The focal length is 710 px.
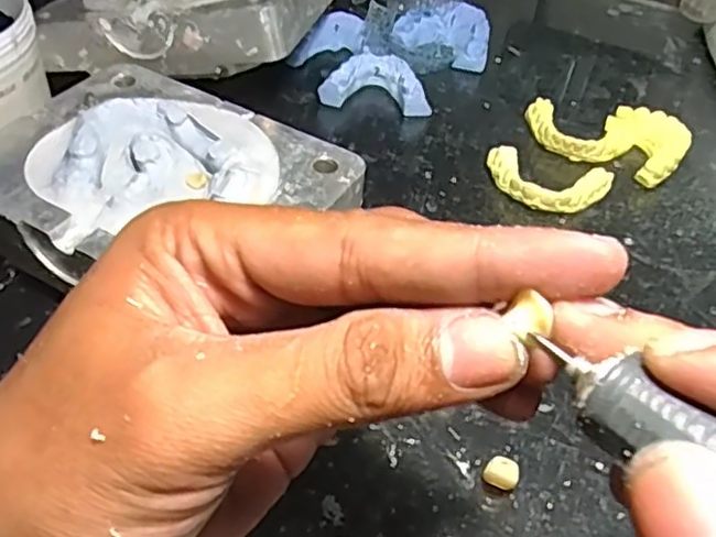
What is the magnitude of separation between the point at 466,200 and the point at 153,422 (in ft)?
0.819

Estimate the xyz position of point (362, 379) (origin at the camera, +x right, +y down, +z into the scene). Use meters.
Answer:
(0.001, 0.020, 0.130)

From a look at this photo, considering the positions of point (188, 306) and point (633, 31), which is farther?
point (633, 31)

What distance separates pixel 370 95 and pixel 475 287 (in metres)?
0.304

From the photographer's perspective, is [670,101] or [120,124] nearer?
[120,124]

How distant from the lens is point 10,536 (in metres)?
0.129

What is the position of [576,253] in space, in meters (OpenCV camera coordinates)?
(0.039, -0.003, 0.127)

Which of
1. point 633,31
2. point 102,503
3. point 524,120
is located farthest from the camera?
point 633,31

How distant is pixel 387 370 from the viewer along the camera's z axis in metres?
0.132

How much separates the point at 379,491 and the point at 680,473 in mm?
153

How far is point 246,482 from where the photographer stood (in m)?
0.173

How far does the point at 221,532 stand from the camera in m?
0.174

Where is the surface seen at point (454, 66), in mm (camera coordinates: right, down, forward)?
(58, -122, 432)

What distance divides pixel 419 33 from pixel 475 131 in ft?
0.301

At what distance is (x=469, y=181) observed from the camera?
36.0 centimetres

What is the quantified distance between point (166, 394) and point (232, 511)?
6.3 centimetres

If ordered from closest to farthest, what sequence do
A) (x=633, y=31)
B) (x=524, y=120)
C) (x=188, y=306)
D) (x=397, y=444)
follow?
(x=188, y=306), (x=397, y=444), (x=524, y=120), (x=633, y=31)

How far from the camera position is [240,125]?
0.317 m

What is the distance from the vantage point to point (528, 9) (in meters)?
0.496

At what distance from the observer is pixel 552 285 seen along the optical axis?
0.129 meters

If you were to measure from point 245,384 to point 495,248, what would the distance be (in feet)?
0.169

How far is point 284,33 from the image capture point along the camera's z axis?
34.0 cm

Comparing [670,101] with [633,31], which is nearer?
[670,101]
